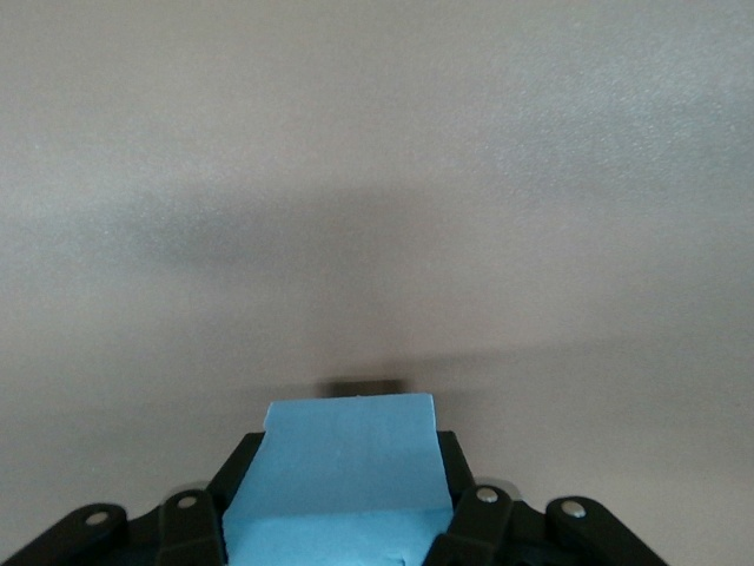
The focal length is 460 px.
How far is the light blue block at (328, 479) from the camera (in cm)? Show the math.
True span ~ 5.5 cm
Opposite edges: (244, 479), (444, 479)
Span in pixels = 444 - 244 = 200 px
Distance from the camera = focal length * true span / span in pixels = 460 * 5.5 / 200 = 12.7 cm
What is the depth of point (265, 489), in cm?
12.1
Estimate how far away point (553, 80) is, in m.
0.157
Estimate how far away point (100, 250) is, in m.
0.184
